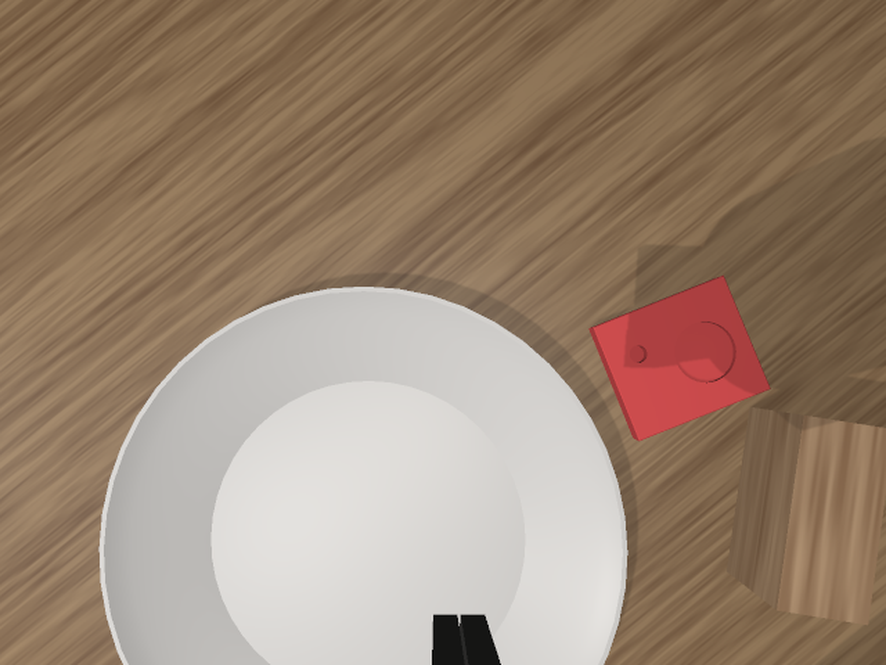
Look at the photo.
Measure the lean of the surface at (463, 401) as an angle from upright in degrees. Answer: 65 deg
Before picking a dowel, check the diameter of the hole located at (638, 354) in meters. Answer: 0.008 m
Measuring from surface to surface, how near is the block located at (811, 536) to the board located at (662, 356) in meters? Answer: 0.007 m
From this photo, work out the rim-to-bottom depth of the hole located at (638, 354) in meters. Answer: 0.007 m
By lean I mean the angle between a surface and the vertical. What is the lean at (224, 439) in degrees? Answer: 65 deg
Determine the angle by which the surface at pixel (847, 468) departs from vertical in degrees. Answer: 90 deg
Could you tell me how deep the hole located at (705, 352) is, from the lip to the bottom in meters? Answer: 0.004 m
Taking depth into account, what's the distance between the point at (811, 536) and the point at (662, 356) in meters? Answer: 0.099 m
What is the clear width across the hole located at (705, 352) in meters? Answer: 0.029 m
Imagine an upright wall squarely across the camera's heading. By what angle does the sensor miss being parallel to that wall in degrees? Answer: 88 deg
